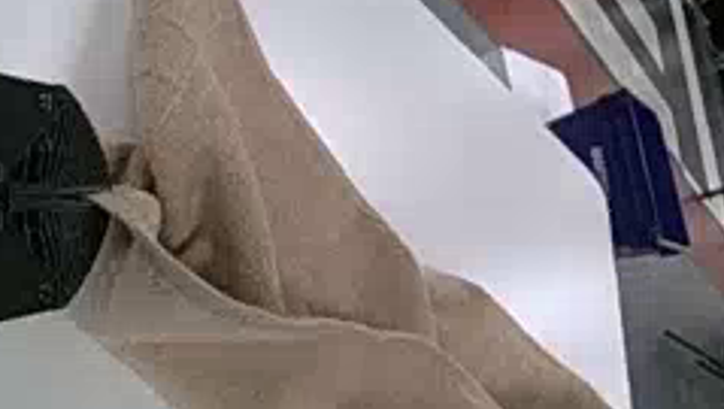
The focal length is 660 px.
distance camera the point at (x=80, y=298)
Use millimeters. Approximately 270 mm.
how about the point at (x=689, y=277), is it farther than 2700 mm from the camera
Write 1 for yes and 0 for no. 1
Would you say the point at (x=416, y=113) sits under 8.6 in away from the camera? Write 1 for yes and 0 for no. 0
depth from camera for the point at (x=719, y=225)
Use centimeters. Approximately 594.3 cm.
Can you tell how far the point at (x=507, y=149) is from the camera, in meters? Approximately 0.654 m.
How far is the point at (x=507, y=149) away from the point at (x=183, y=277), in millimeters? Approximately 456 mm.
